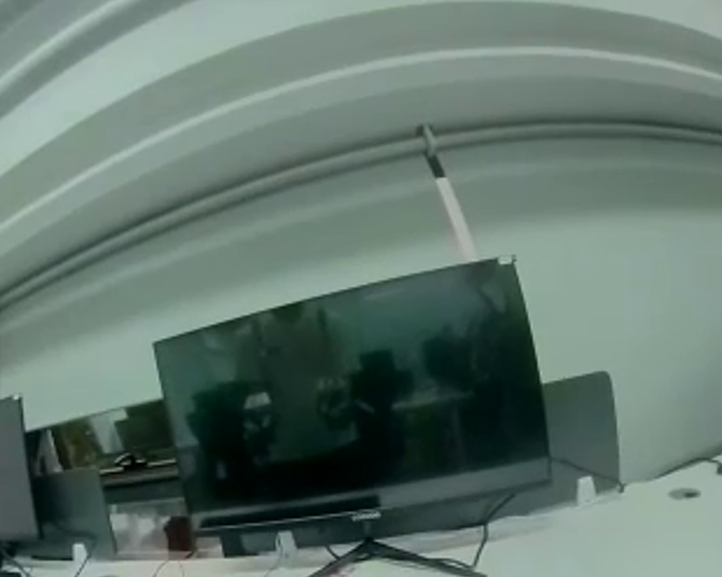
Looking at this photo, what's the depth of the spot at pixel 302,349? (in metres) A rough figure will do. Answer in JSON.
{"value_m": 0.58}
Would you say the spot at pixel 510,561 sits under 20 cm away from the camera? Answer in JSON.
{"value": false}
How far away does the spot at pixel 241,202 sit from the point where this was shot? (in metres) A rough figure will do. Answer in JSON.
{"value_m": 1.19}
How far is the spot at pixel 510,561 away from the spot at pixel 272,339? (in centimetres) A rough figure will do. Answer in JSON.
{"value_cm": 53}
